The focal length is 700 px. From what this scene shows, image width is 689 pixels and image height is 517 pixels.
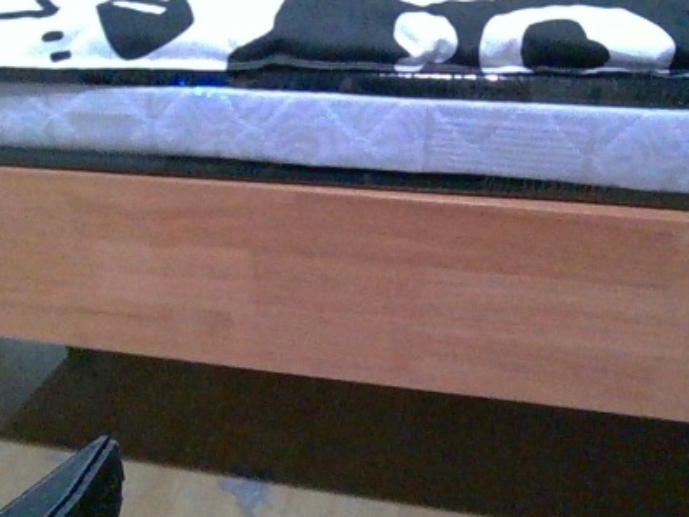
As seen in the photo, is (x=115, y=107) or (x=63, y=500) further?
(x=115, y=107)

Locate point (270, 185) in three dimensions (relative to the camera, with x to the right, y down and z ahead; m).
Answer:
(-0.053, -0.052, 0.507)

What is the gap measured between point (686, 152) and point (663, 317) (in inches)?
4.48

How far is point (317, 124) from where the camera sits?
19.42 inches

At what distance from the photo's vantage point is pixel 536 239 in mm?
473

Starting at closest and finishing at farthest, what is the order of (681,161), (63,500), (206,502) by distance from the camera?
(63,500) < (681,161) < (206,502)

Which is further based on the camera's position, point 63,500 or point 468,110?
point 468,110

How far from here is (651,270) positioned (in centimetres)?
46.4

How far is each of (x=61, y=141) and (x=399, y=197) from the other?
0.267 m

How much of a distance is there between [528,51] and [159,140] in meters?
0.270

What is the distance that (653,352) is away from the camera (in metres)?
0.489

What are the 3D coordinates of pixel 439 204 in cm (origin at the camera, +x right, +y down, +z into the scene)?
(6.5, -3.6, 47.9)

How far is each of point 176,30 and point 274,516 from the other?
0.528m

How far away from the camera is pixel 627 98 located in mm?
446

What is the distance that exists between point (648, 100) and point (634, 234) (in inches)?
3.36

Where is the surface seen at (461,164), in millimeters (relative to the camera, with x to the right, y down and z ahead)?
(81, -64, 480)

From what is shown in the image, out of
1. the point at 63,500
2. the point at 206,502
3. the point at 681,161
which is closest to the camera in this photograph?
the point at 63,500

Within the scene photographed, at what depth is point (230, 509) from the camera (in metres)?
0.783

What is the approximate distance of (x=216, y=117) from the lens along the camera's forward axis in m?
0.508

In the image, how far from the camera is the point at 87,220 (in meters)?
0.545

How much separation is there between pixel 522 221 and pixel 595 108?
85 mm

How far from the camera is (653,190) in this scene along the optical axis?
0.460 m

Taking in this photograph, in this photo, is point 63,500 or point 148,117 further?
point 148,117
